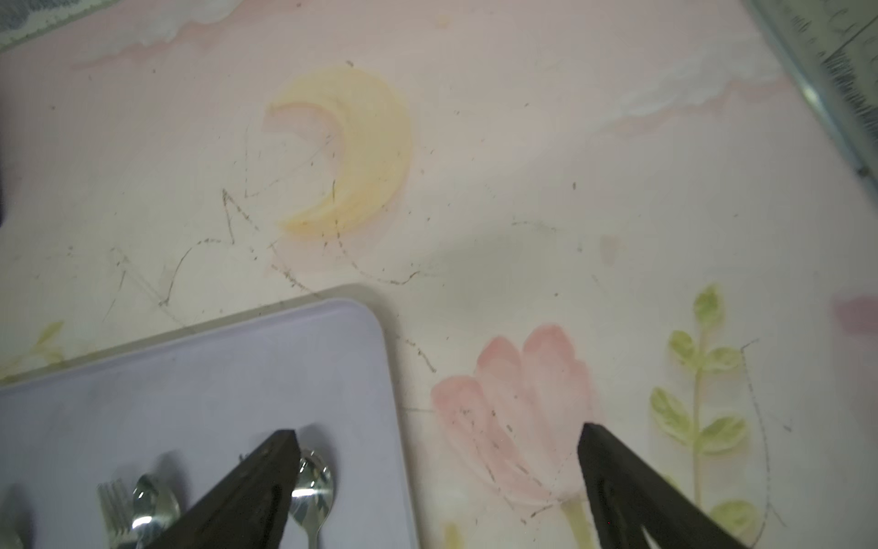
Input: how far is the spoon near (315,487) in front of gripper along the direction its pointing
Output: 6.0 centimeters forward.
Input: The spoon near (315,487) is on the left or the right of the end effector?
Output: Left.
